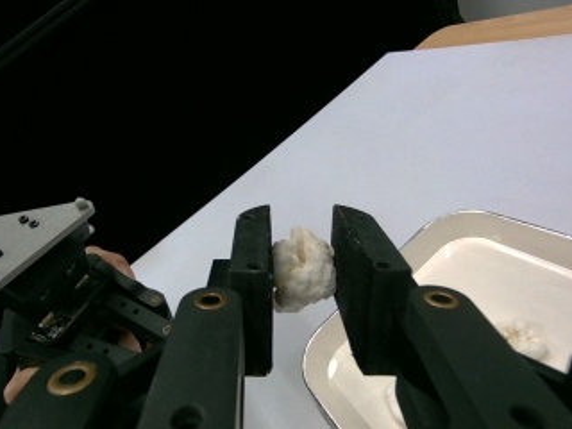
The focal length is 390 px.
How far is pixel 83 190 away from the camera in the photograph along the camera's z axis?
1077 mm

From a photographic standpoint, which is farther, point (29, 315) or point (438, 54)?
point (438, 54)

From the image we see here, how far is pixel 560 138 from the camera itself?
0.279 meters

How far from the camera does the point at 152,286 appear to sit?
0.447 m

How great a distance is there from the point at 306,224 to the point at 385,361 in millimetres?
293

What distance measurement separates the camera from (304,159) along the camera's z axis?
476 millimetres

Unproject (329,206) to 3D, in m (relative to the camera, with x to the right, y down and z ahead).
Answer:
(0.041, -0.008, 0.373)

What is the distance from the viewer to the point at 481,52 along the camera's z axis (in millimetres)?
434

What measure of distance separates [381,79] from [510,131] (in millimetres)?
254

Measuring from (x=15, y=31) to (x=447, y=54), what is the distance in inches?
39.60

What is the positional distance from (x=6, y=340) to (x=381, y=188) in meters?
0.293

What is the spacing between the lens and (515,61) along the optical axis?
0.383 metres

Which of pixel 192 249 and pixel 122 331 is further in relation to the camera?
pixel 192 249

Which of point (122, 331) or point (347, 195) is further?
point (347, 195)

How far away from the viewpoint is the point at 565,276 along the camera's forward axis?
0.204 m

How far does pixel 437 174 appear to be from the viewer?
12.71 inches

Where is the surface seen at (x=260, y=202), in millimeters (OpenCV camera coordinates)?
(-31, -14, 459)

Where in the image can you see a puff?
(301,265)
